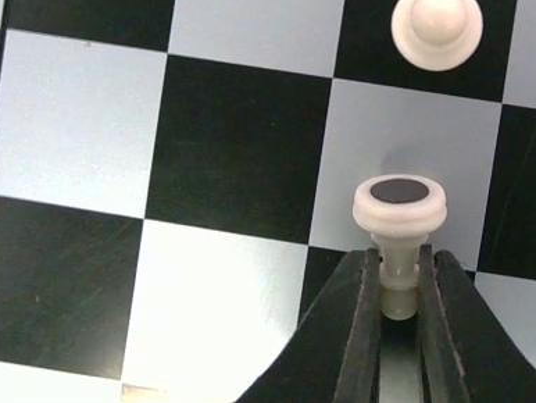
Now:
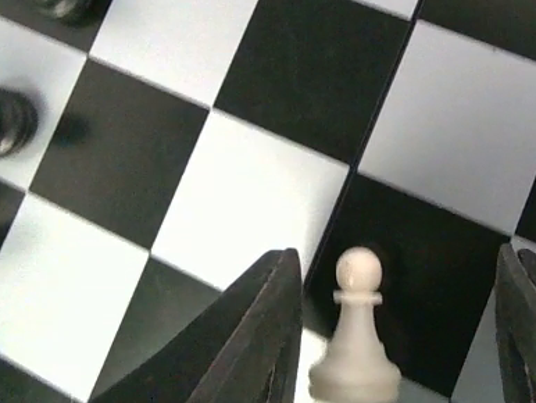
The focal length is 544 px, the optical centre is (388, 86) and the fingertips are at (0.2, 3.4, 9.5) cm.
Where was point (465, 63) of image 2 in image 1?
[63, 63]
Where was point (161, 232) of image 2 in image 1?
out of view
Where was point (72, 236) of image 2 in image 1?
out of view
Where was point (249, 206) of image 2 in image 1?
out of view
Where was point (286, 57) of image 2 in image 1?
out of view
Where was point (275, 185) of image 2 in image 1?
out of view
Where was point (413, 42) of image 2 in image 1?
[7, 53]
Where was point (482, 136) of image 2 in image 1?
[95, 132]
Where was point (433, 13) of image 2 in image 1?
[21, 18]
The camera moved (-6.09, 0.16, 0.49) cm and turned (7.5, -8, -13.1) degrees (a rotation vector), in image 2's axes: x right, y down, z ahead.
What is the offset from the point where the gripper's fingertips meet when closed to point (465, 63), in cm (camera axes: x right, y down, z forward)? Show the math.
In image 1: (63, 63)
Lens distortion: small
Without the rotation = (63, 63) rotated by (-7.5, 8, 13.1) degrees = (164, 73)
Shift in x = 164 − 465 = -301 px
Pixels from centre = 164 − 388 = -224 px
Depth = (focal length × move right − pixels from centre × move ahead) ÷ shift = (544 × (-6.09) − (-224) × 0.49) ÷ (-301) = (-3312.96 − (-109.76)) ÷ (-301) = -3203.2 ÷ (-301) = 10.6 cm
Right of the camera = (x − centre x) × depth ÷ focal length = (465 − 388) × 10.6 ÷ 544 = 1.5 cm
Down from the camera = (y − centre y) × depth ÷ focal length = (63 − 86) × 10.6 ÷ 544 = -0.4 cm
From the fingertips = (right, down, depth) − fingertips = (1.5, -0.4, 10.6) − (0.2, 3.4, 9.5) = (1.3, -3.8, 1.1) cm
Between the fingers? no
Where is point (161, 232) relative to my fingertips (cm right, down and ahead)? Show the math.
In image 1: out of view, so can't triangulate
Depth by eye ≈ 10.9 cm
Right of the camera = (x − centre x) × depth ÷ focal length = (161 − 388) × 10.9 ÷ 544 = -4.5 cm
Down from the camera = (y − centre y) × depth ÷ focal length = (232 − 86) × 10.9 ÷ 544 = 2.9 cm
From the fingertips = (right, down, depth) − fingertips = (-4.5, 2.9, 10.9) − (0.2, 3.4, 9.5) = (-4.7, -0.5, 1.4) cm
Between the fingers? maybe
